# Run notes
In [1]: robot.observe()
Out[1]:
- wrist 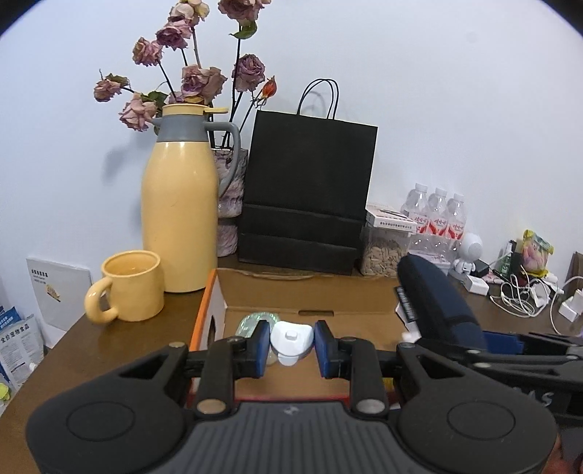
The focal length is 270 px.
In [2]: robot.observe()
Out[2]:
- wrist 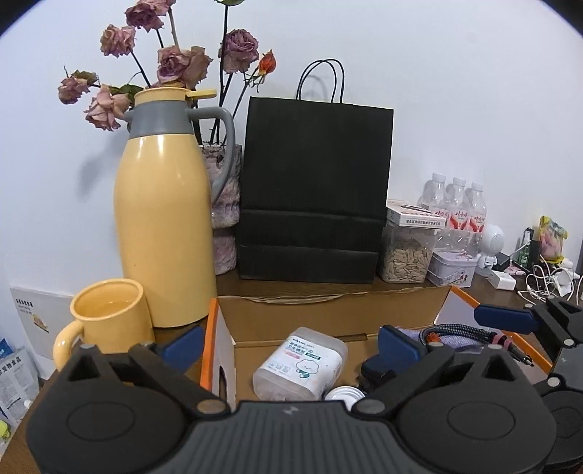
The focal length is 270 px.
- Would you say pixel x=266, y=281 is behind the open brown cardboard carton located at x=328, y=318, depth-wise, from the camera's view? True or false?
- true
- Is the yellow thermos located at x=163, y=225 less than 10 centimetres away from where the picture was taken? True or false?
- false
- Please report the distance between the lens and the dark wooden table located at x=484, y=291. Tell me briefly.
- About 49 centimetres from the camera.
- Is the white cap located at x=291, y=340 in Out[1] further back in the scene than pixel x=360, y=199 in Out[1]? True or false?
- false
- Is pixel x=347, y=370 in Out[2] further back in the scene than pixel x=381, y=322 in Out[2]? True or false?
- false
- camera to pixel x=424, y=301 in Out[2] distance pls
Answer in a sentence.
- I'd say 34 centimetres.
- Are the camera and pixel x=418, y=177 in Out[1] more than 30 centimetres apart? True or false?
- true
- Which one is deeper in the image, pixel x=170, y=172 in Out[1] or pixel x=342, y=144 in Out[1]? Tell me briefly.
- Looks like pixel x=342, y=144 in Out[1].
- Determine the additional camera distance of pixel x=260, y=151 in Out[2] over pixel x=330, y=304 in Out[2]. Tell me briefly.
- About 11 centimetres.
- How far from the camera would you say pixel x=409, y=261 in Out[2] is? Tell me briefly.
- 49 centimetres from the camera.
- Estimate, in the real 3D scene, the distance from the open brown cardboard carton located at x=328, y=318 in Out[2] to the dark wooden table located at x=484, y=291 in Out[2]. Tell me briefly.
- About 41 centimetres, straight-line.
